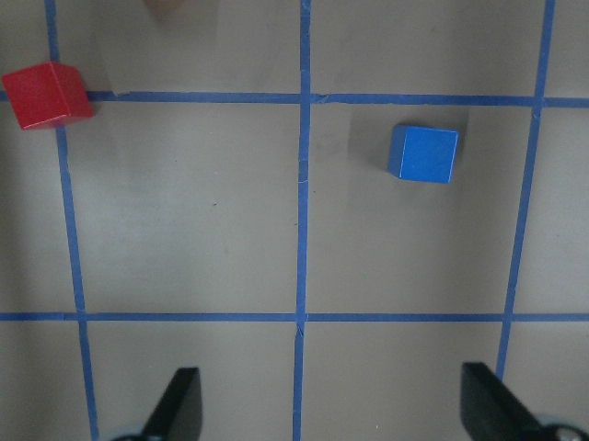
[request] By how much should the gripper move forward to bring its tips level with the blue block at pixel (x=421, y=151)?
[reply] Around 24.9 cm forward.
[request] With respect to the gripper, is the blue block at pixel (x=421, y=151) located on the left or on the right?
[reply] I'm going with right.
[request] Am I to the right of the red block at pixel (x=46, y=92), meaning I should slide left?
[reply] yes
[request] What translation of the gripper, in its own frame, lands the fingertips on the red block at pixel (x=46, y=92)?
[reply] The gripper should go 23.4 cm left, 14.6 cm up and 23.4 cm forward.
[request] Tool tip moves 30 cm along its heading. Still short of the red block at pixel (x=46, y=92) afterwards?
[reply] no
